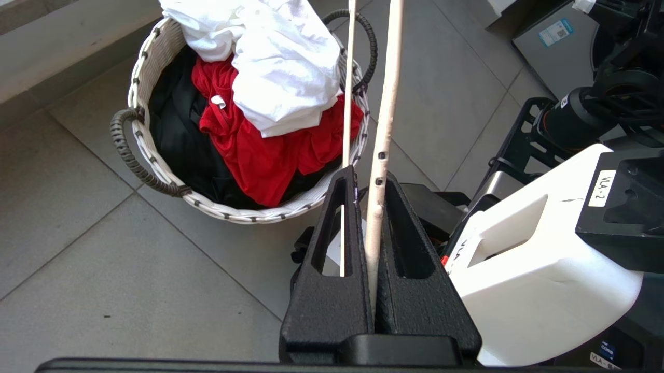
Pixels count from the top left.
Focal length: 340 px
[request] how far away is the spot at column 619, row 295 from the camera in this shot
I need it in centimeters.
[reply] 26.4 centimeters
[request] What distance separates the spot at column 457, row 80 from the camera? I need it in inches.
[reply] 51.4 inches
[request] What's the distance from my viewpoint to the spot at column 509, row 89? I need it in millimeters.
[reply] 1438 millimeters
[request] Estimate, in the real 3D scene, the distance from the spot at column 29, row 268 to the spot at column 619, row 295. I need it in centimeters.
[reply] 90.2 centimeters
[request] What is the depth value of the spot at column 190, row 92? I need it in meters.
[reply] 0.533 meters
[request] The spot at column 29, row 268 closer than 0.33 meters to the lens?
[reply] No
